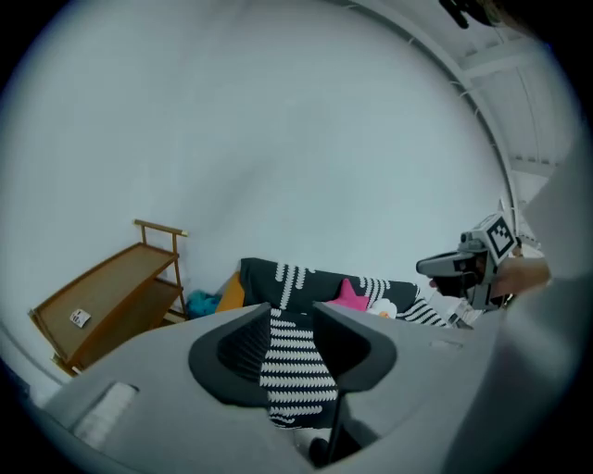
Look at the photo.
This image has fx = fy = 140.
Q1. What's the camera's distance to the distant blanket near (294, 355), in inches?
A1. About 21.6 in.

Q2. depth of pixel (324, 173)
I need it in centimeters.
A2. About 71.8 cm.

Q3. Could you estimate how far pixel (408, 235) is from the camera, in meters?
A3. About 0.892 m.

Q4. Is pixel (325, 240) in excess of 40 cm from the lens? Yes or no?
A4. Yes.

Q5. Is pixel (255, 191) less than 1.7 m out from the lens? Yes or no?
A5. Yes.

